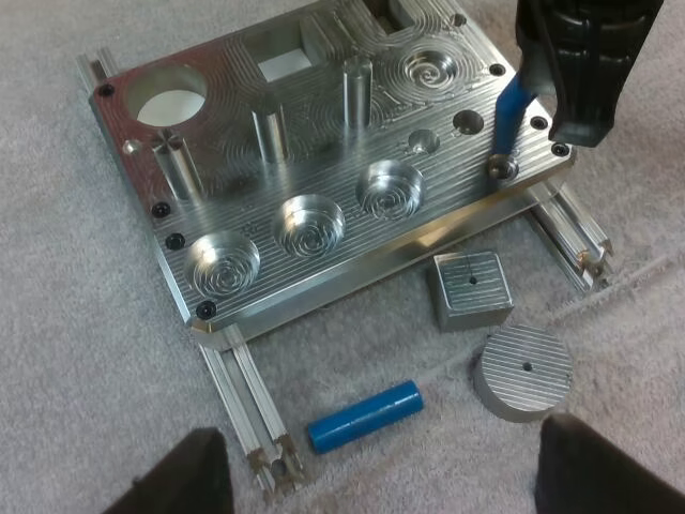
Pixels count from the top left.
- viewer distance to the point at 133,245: 16.6 inches.
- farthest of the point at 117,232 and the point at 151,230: The point at 117,232.
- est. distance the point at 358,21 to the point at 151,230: 7.6 inches.
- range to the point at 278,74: 17.0 inches.
